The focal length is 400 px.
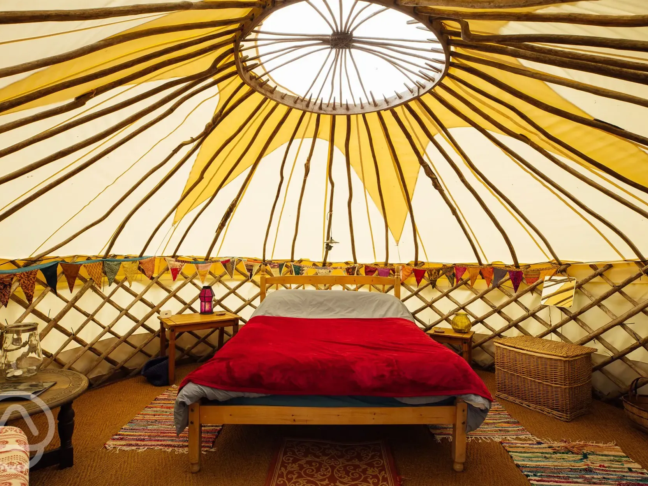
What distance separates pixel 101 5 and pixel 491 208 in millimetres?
2668

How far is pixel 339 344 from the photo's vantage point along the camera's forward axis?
2322mm

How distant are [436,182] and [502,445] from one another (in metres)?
1.58

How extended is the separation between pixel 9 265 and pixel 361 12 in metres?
2.52

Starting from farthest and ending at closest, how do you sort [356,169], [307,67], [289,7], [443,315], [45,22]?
[443,315] > [356,169] > [307,67] > [289,7] > [45,22]

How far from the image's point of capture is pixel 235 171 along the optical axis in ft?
9.75

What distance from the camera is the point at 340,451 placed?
206 centimetres

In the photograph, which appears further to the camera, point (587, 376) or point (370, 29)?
point (587, 376)

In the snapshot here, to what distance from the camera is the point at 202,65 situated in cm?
215

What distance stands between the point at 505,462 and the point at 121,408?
2289 mm

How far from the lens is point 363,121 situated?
8.76ft

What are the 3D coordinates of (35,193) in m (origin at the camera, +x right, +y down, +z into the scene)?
(-1.51, -0.26, 2.07)

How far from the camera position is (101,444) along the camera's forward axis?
2087 millimetres

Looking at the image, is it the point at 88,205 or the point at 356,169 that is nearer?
the point at 88,205

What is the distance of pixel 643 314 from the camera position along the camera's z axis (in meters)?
2.79

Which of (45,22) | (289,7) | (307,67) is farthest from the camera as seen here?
(307,67)

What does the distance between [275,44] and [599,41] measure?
143cm

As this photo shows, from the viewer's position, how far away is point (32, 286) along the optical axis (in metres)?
2.38

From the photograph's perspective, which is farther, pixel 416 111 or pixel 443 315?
pixel 443 315

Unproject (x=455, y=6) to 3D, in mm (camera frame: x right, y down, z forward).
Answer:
(466, -840, 1426)

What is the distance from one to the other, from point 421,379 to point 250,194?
6.43ft

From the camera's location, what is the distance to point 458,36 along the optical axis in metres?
1.81

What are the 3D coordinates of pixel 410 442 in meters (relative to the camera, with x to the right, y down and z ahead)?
(0.47, 1.09, 2.20)
